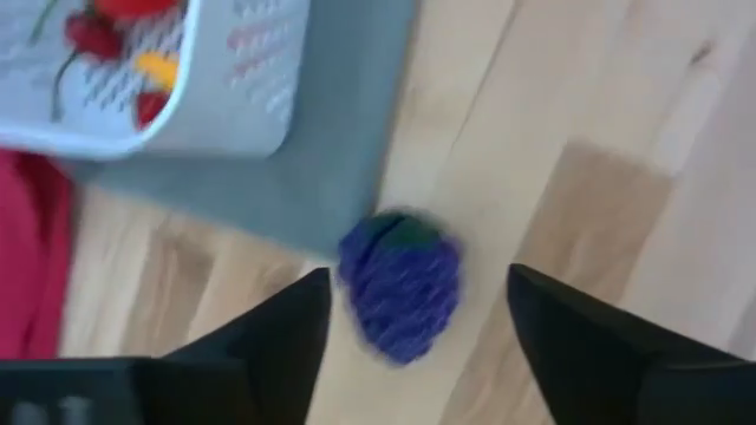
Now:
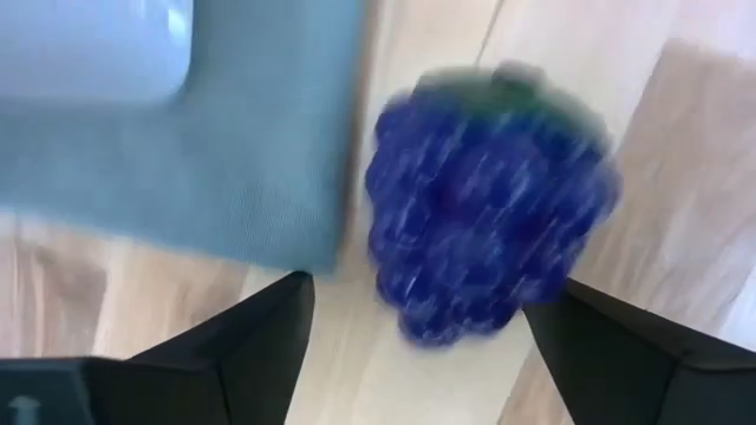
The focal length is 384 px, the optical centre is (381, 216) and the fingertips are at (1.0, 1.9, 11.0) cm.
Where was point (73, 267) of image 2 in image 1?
[194, 252]
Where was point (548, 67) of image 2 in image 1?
[489, 159]
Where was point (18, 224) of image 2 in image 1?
[167, 221]
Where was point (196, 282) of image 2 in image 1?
[271, 265]
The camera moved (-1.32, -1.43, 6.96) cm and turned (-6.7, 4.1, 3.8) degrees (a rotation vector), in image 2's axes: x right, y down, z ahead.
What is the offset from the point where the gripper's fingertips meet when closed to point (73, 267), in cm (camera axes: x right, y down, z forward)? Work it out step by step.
Match in image 1: (194, 252)
Lens distortion: small
Without the rotation = (194, 252) rotated by (6.7, -4.1, -3.8) degrees = (161, 221)
Disparity in x = 161 - 73 = 88 px
Pixels from centre = 161 - 381 = -220 px
Depth = (focal length · move right - pixels from centre · move ahead) / disparity = (384 · (-1.32) - (-220) · 6.96) / 88 = (-506.88 - (-1531.2)) / 88 = 1024.32 / 88 = 11.6 cm
Right of the camera = (x - centre x) · depth / focal length = (73 - 381) · 11.6 / 384 = -9.3 cm
Down from the camera = (y - centre y) · depth / focal length = (267 - 216) · 11.6 / 384 = 1.5 cm
From the fingertips = (right, down, depth) - fingertips = (-9.3, 1.5, 11.6) - (1.0, 1.9, 11.0) = (-10.3, -0.4, 0.6) cm
Is that point where the fingertips would close? no
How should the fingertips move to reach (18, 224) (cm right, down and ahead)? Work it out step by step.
Match in image 1: (167, 221)
Lens distortion: small
Without the rotation = (167, 221) rotated by (6.7, -4.1, -3.8) degrees = (128, 191)
Disparity in x = 128 - 18 = 110 px
Pixels from centre = 128 - 381 = -253 px
Depth = (focal length · move right - pixels from centre · move ahead) / disparity = (384 · (-1.32) - (-253) · 6.96) / 110 = (-506.88 - (-1760.88)) / 110 = 1254 / 110 = 11.4 cm
Right of the camera = (x - centre x) · depth / focal length = (18 - 381) · 11.4 / 384 = -10.8 cm
Down from the camera = (y - centre y) · depth / focal length = (224 - 216) · 11.4 / 384 = 0.2 cm
From the fingertips = (right, down, depth) - fingertips = (-10.8, 0.2, 11.4) - (1.0, 1.9, 11.0) = (-11.8, -1.7, 0.4) cm
Is that point where the fingertips would close? no
